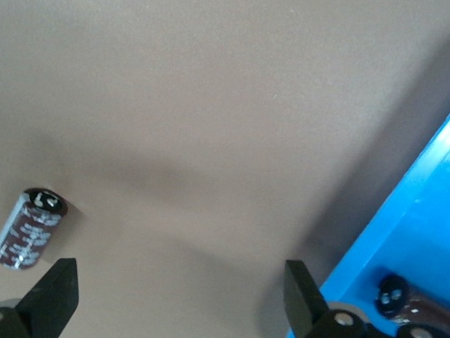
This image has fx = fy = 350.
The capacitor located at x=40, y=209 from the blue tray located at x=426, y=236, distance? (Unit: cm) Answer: about 25.5 cm
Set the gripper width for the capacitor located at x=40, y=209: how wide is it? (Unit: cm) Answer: about 2.8 cm
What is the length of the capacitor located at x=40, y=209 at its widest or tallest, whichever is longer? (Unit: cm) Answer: about 5.2 cm
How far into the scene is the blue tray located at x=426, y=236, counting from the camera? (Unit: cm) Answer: about 23.8 cm
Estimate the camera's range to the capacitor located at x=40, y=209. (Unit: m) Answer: about 0.214 m
